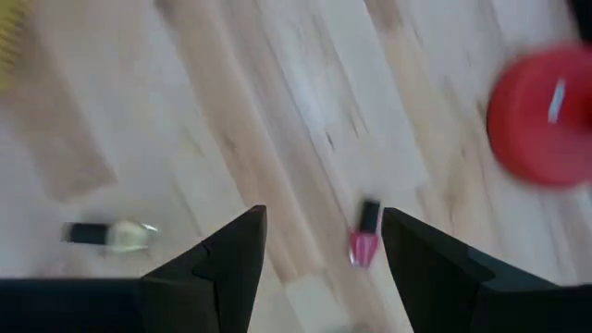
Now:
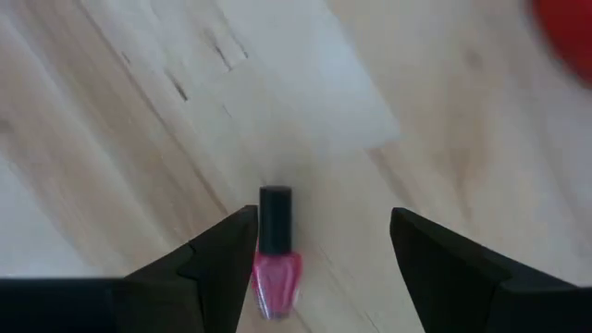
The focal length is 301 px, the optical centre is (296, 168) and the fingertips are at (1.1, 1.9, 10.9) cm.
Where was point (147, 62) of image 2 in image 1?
[315, 122]
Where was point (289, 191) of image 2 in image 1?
[378, 204]
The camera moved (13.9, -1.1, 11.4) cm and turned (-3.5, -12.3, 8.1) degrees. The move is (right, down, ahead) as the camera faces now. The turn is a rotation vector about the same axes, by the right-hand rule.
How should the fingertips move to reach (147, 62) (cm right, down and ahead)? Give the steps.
Same point in image 1: (315, 122)
Lens distortion: small
Without the rotation = (315, 122) rotated by (3.5, 12.3, -8.1) degrees = (374, 94)
Shift in x = 374 - 147 = 227 px
Pixels from centre = 374 - 296 = 78 px
Depth = (focal length · move right - pixels from centre · move ahead) / shift = (301 · 13.9 - 78 · 11.4) / 227 = (4183.9 - 889.2) / 227 = 3294.7 / 227 = 14.5 cm
Right of the camera ≈ -7.3 cm
Down from the camera ≈ -5.2 cm
Offset = (right, down, depth) - fingertips = (-7.3, -5.2, 14.5) - (1.1, 1.9, 10.9) = (-8.4, -7.1, 3.6) cm
Between the fingers? no
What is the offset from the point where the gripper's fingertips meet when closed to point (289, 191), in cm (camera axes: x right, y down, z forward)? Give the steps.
Same point in image 1: (378, 204)
Lens distortion: small
Without the rotation = (378, 204) rotated by (3.5, 12.3, -8.1) degrees = (456, 170)
Shift in x = 456 - 289 = 167 px
Pixels from centre = 456 - 296 = 160 px
Depth = (focal length · move right - pixels from centre · move ahead) / shift = (301 · 13.9 - 160 · 11.4) / 167 = (4183.9 - 1824) / 167 = 2359.9 / 167 = 14.1 cm
Right of the camera = (x - centre x) · depth / focal length = (289 - 296) · 14.1 / 301 = -0.3 cm
Down from the camera = (y - centre y) · depth / focal length = (191 - 168) · 14.1 / 301 = 1.1 cm
Offset = (right, down, depth) - fingertips = (-0.3, 1.1, 14.1) - (1.1, 1.9, 10.9) = (-1.4, -0.8, 3.2) cm
Between the fingers? no
